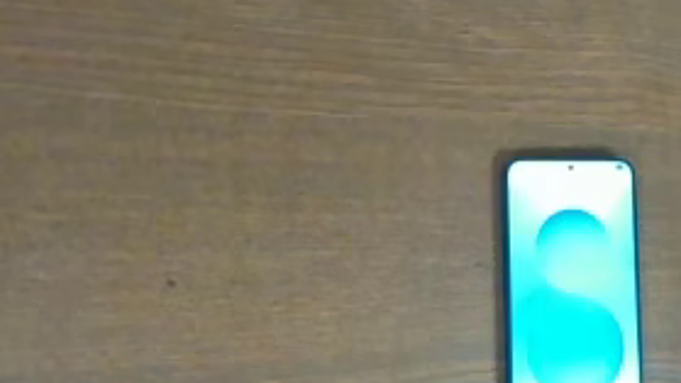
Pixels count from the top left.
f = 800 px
Q: Tell me the distance between the camera and the point at (296, 315). Use centimeters. Use a full sentence.
A: From the viewpoint of this photo, the point at (296, 315) is 41.2cm away.
Q: depth of the point at (535, 330)
Use centimeters. Use a full sentence.
A: The point at (535, 330) sits 41.3cm from the camera.
Q: What's the distance between the point at (50, 252) and the point at (601, 18)? Use centimeters. Use a full sentence.
A: The vector from the point at (50, 252) to the point at (601, 18) has a length of 31.6cm.
Q: how far is the point at (535, 330) from the point at (662, 235) in real life
Use centimeters. Use a full sentence.
A: A string stretched from the point at (662, 235) to the point at (535, 330) would measure 9.5cm.
Q: How far is the point at (601, 18) from where the picture was taken? Use centimeters. Use a full sentence.
A: Seen from the camera, the point at (601, 18) lies at a depth of 43.9cm.
Q: What's the spatial distance between the point at (296, 315) and the point at (423, 74)? Use centimeters. Use a full sentence.
A: The segment joining the point at (296, 315) and the point at (423, 74) has a length of 14.3cm.
Q: From this vantage point, how far off is the point at (50, 252)? Use centimeters. Use a full sentence.
A: The scene depth at the point at (50, 252) is 40.5cm.
